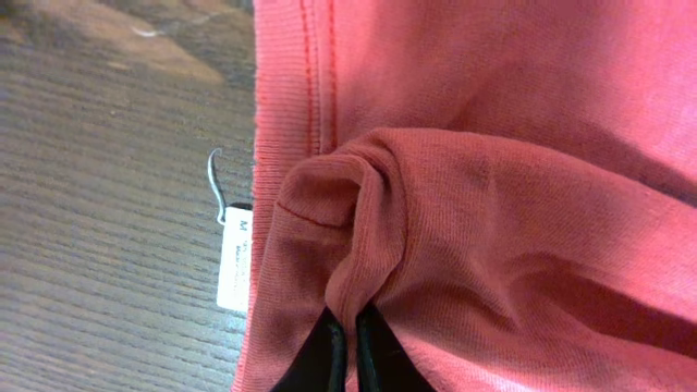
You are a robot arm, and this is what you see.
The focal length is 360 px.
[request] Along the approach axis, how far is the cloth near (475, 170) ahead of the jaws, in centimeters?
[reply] 1.2 centimetres
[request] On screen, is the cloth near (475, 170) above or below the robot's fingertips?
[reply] above
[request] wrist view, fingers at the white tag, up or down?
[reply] up
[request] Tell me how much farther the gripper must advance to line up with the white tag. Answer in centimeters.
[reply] 1.5 centimetres
